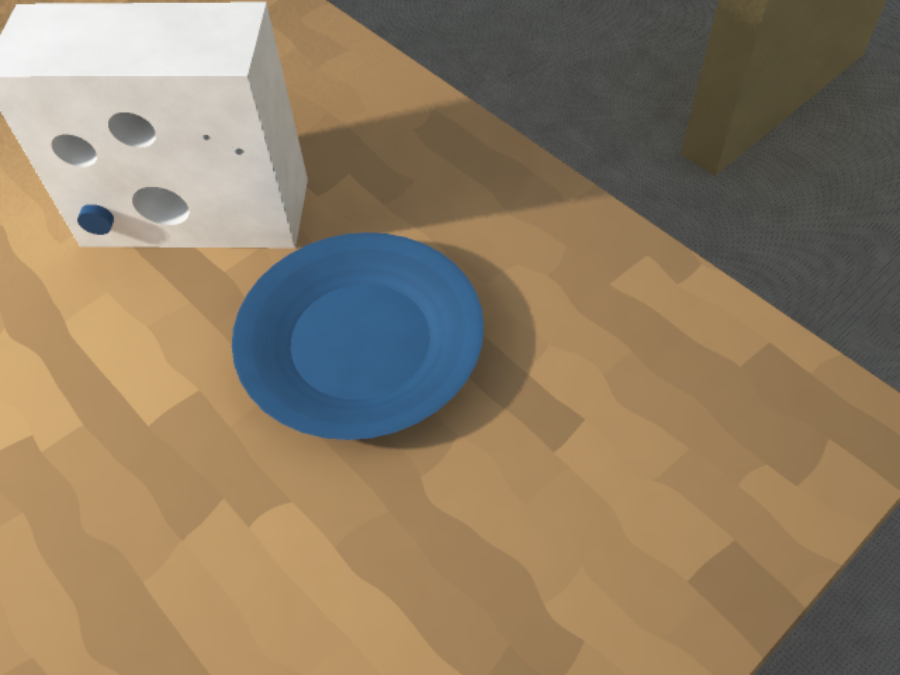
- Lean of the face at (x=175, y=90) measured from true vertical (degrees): 0
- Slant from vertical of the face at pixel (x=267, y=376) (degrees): 70
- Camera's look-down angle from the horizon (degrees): 55
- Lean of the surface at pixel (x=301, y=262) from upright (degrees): 70
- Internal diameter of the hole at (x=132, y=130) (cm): 3
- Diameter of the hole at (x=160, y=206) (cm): 4
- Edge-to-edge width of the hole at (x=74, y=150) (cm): 3
